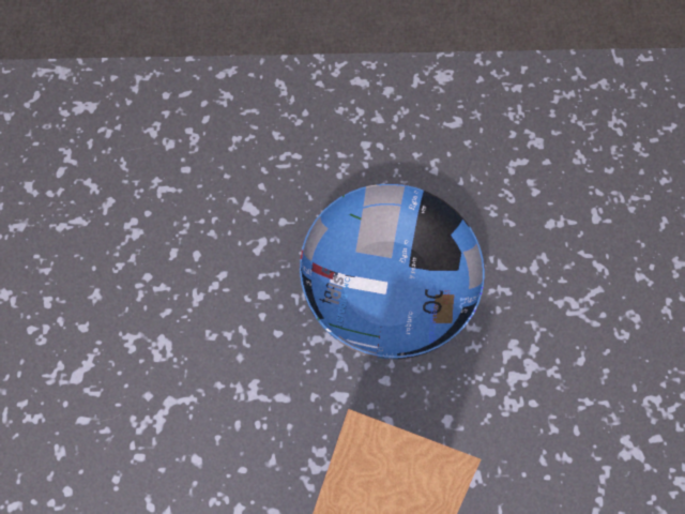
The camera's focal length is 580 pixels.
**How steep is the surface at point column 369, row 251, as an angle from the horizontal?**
1 deg

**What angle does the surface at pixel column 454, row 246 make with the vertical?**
44 deg

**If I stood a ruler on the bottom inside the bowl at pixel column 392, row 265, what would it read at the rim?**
4 cm

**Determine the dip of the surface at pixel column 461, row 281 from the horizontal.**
43 deg

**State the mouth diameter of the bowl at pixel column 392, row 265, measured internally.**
13 cm

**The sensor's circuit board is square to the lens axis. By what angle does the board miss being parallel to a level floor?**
21 deg

